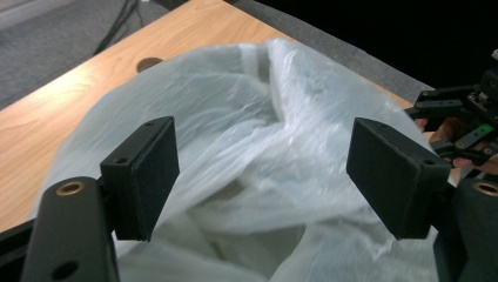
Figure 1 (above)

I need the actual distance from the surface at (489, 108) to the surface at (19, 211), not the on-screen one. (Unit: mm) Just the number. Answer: 516
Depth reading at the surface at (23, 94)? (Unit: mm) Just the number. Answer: 1078
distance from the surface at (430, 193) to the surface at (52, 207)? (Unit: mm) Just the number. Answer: 99
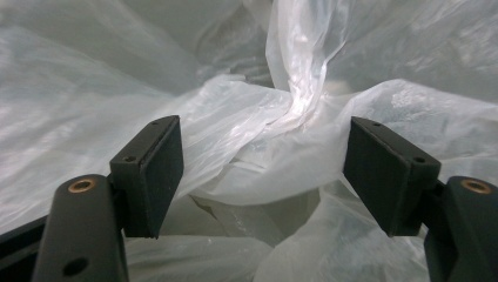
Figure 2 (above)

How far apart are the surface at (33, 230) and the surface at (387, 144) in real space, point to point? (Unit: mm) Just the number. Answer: 102
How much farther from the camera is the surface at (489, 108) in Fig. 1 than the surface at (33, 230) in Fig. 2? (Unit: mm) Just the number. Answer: 197
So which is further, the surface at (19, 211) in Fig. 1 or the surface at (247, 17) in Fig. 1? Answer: surface at (247, 17) in Fig. 1
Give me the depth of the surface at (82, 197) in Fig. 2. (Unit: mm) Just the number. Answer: 63
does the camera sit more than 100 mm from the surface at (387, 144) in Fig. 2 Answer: no
